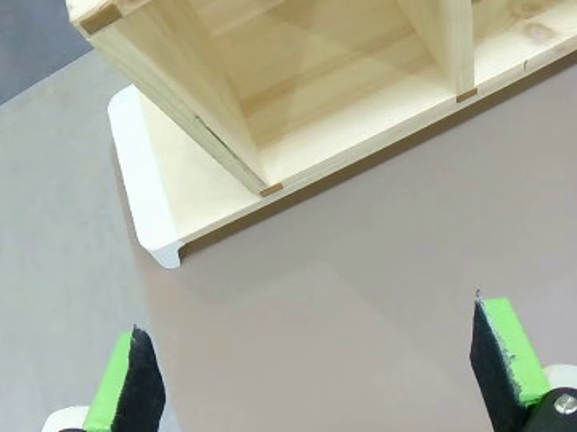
| sensor-to-surface at (296, 69) distance | 53 cm |
| estimated depth of the surface at (474, 394) | 47 cm |
| point-to-point distance the surface at (429, 48)–the surface at (474, 394) | 30 cm |
| depth to the surface at (429, 48) | 49 cm |
| the surface at (444, 257) depth (from camera) | 51 cm |
| sensor-to-surface at (69, 166) distance | 169 cm |
| the surface at (92, 383) depth from viewpoint | 147 cm |
| the surface at (444, 257) / the surface at (296, 69) distance | 22 cm |
